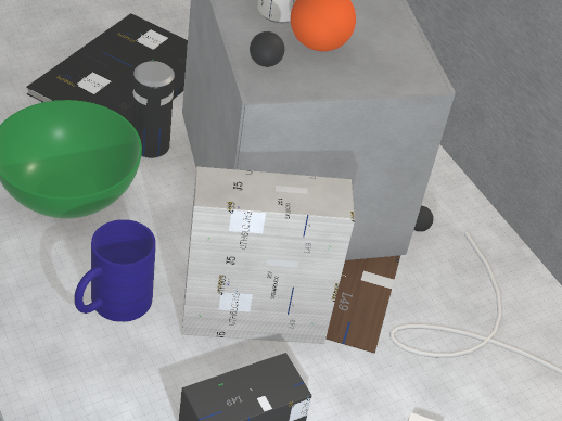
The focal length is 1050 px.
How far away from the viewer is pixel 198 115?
1.404m

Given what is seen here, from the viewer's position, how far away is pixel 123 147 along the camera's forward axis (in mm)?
1398

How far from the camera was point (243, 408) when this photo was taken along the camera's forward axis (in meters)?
1.093

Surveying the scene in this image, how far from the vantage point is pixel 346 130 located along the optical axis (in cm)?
119.4

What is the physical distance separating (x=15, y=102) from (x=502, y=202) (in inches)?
34.37

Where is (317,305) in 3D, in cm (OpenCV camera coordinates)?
(4.2, 10.9, 120.7)

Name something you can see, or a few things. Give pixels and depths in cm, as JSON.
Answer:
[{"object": "box", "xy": [266, 254], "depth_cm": 114.5}, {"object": "mug", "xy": [119, 282], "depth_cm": 119.7}, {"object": "bowl", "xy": [65, 157], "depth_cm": 141.8}]

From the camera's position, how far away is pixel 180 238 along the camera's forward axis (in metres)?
1.355

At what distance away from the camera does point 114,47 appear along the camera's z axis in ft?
5.251

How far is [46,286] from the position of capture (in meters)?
1.270

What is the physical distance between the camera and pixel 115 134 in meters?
1.404

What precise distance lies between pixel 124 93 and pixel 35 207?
29.6 cm

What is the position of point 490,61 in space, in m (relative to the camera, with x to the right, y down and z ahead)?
(0.363, -0.258, 1.803)
